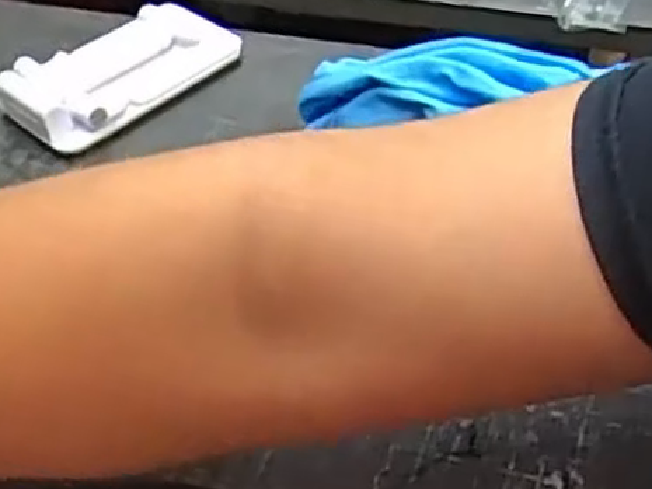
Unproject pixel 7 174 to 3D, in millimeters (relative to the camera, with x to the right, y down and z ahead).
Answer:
(-147, -33, 475)

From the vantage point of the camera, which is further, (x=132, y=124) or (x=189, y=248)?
(x=132, y=124)

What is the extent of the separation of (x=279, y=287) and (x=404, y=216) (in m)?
0.038

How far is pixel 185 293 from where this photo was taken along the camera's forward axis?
0.260 metres

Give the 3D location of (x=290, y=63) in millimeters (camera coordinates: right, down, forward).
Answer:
(-18, -94, 510)

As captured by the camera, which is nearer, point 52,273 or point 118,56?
point 52,273

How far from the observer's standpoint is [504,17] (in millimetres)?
517

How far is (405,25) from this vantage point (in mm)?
549

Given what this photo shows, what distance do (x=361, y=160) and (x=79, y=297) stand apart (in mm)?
81

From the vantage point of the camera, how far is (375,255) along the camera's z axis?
0.816ft

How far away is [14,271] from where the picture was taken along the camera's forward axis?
26.5 centimetres

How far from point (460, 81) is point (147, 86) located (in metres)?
0.170

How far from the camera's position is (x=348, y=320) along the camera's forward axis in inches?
10.09

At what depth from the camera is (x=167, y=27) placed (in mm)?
506

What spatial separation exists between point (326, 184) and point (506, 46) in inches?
6.98

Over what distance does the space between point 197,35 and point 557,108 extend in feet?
0.940

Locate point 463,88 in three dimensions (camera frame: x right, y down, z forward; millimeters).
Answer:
(55, -63, 392)

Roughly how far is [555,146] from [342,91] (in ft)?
0.596

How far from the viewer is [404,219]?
0.803ft

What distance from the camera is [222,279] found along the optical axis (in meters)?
0.258

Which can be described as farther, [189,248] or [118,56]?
[118,56]
